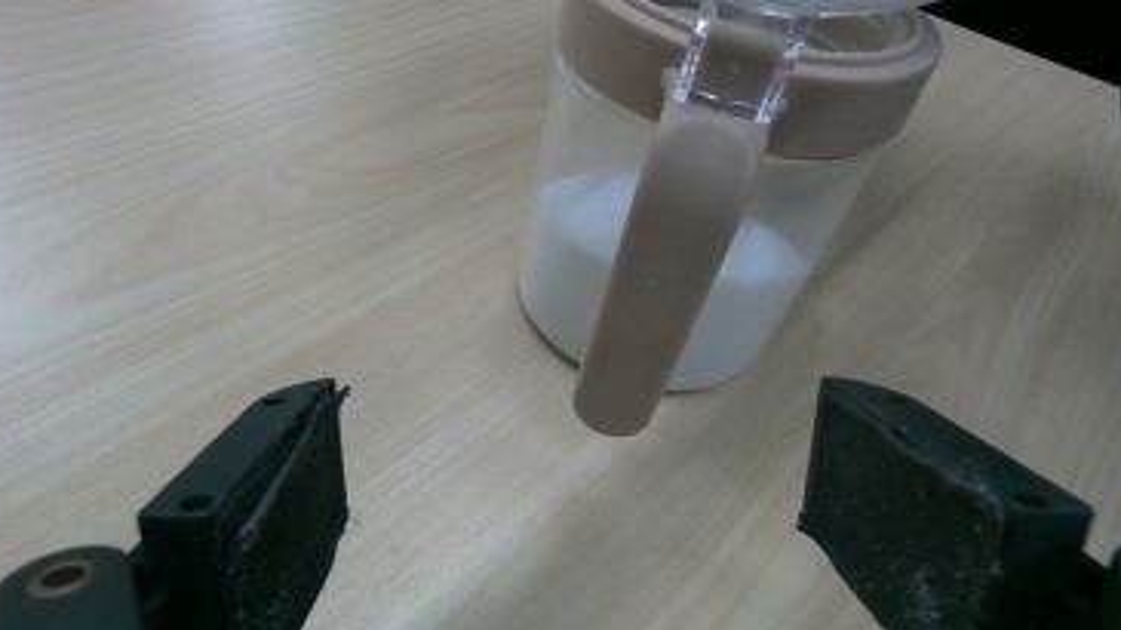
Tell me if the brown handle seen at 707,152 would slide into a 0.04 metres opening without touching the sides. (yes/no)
Yes
